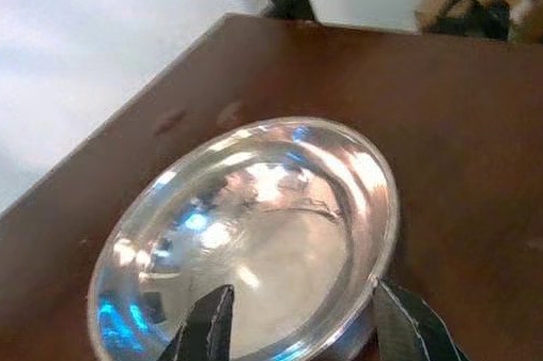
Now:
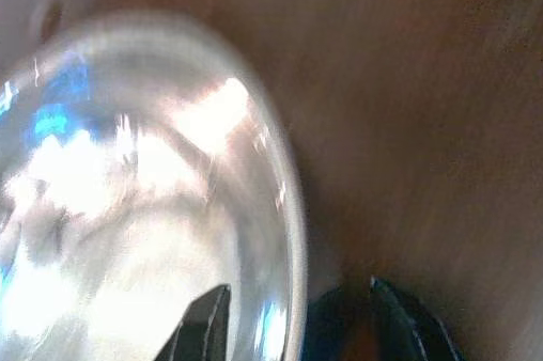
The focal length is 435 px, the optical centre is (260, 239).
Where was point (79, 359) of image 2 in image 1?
hidden
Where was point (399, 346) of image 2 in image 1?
on the gripper
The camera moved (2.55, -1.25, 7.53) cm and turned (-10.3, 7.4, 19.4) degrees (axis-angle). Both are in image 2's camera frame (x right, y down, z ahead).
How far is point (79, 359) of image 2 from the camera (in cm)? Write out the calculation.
In image 1: hidden, so can't triangulate
Estimated depth ≈ 15.5 cm
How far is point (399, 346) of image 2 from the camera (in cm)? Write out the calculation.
In image 1: it moves with the camera, so can't triangulate
Estimated depth ≈ 8.5 cm
